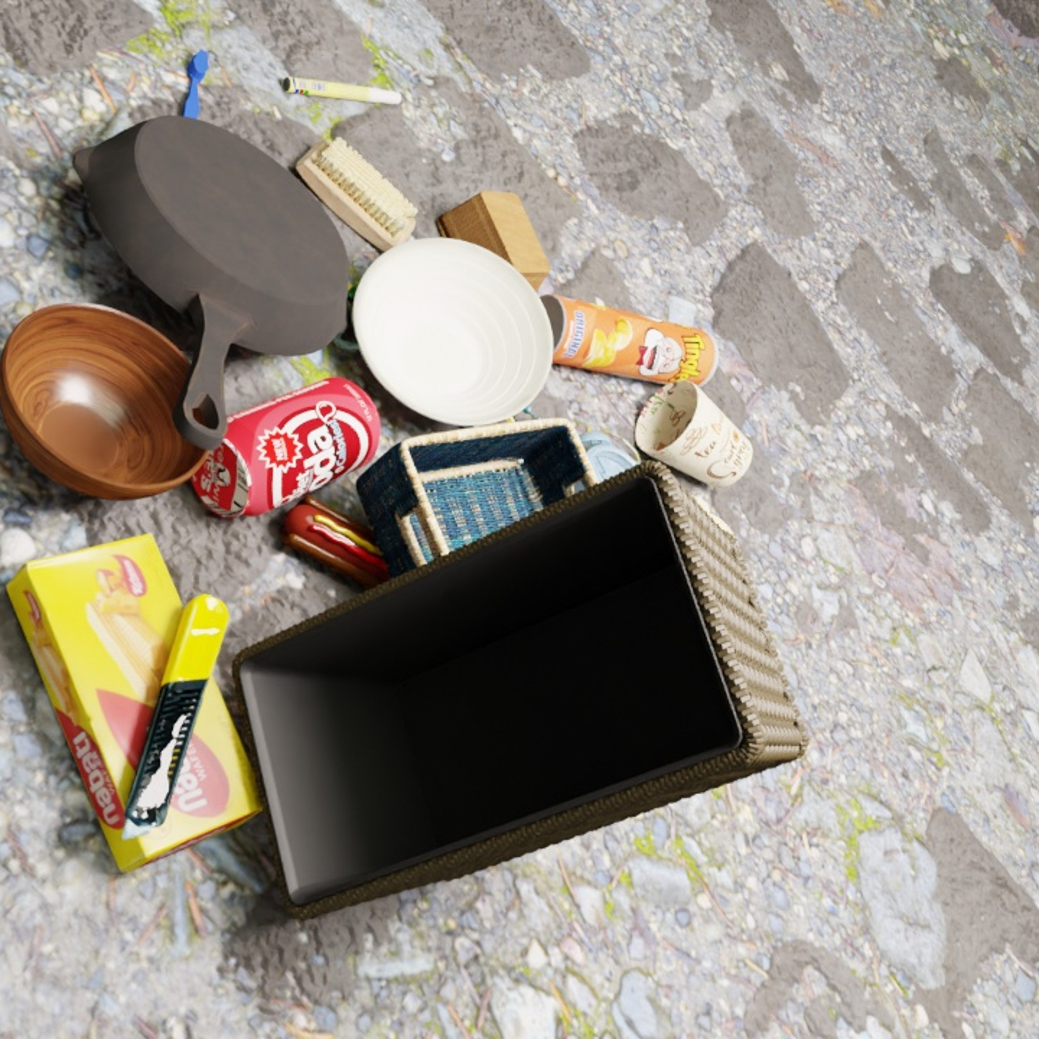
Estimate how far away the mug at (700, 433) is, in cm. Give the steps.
Edges: (642, 408), (751, 463)
Real size ≈ 12.3 cm
Size in pixels = sqrt((751 - 642)^2 + (463 - 408)^2) = 122 px
Focal length ≈ 1320 px
Distance from the camera = focal length * real size / size in pixels = 1320 * 12.3 / 122 = 133.1 cm
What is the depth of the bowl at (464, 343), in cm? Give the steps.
Edges: (353, 331), (552, 331)
Real size ≈ 17.1 cm
Size in pixels = 552 - 353 = 199 px
Distance from the camera = focal length * real size / size in pixels = 1320 * 17.1 / 199 = 113.4 cm
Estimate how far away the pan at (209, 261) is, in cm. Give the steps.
Edges: (95, 145), (216, 447)
Real size ≈ 24.2 cm
Size in pixels = sqrt((216 - 95)^2 + (447 - 145)^2) = 325 px
Distance from the camera = focal length * real size / size in pixels = 1320 * 24.2 / 325 = 98.3 cm
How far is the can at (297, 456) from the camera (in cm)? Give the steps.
Edges: (193, 489), (376, 408)
Real size ≈ 14.9 cm
Size in pixels = sqrt((376 - 193)^2 + (489 - 408)^2) = 200 px
Distance from the camera = focal length * real size / size in pixels = 1320 * 14.9 / 200 = 98.3 cm
